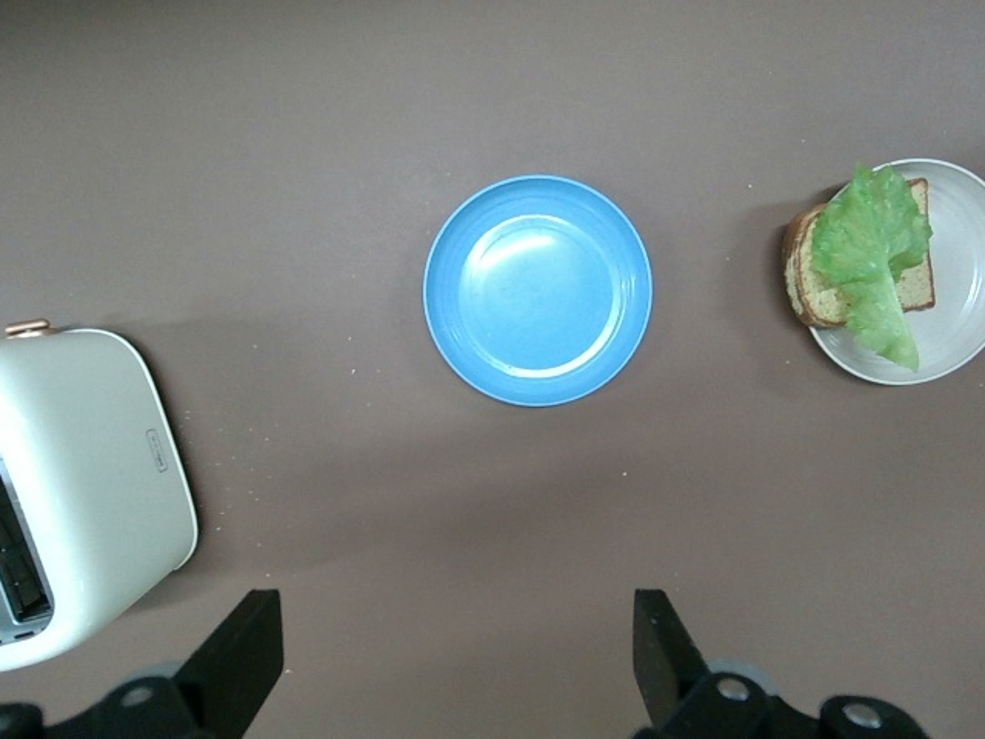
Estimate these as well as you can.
Suppose a check flags an error unless the white toaster sits right of the gripper from the camera's view. Would the check pass? no
With col = 1 - int(2 * x / width), which index would the white toaster get, column 0 or column 1? column 1
